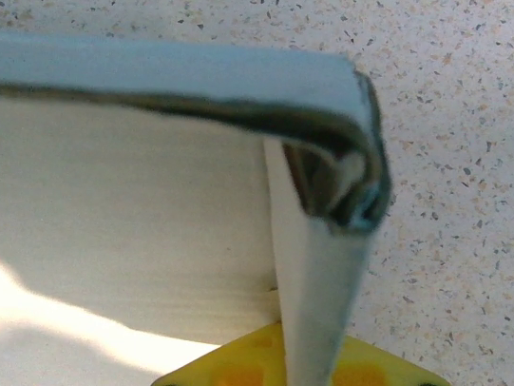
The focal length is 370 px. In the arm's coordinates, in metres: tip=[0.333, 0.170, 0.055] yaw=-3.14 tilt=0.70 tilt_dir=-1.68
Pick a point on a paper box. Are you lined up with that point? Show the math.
Paper box: at (189, 198)
Spot straight below the gripper: (286, 330)
Gap right in the image ≈ -0.035 m
Gap up in the image ≈ 0.046 m
Image right, in the arm's axes = (cos(yaw), sin(yaw)) = (cos(-3.14), sin(-3.14)) = (-1.000, -0.002)
Image up, in the arm's axes = (-sin(yaw), cos(yaw)) = (0.002, -1.000)
Move = gap right * image right + gap up * image up = -0.035 * (-1.000, -0.002) + 0.046 * (0.002, -1.000) = (0.035, -0.046) m
Target = tip + move = (0.333, 0.170) + (0.035, -0.046) = (0.368, 0.124) m
Length of the move = sqrt(0.035^2 + (-0.046)^2) = 0.058 m
Lined up (within 0.02 m)? 0.058 >= 0.02, so no
